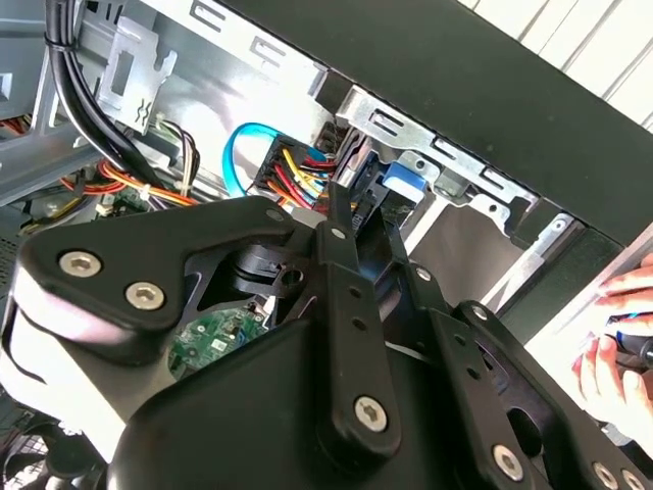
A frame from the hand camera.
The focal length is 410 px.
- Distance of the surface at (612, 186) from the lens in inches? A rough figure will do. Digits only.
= 6
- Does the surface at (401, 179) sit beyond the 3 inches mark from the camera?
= Yes.
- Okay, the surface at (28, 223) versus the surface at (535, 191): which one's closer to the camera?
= surface at (535, 191)
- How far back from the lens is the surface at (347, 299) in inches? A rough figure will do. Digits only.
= 3
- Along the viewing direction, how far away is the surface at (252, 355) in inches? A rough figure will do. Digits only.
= 3
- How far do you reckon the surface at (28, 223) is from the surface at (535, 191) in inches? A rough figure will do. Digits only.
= 15
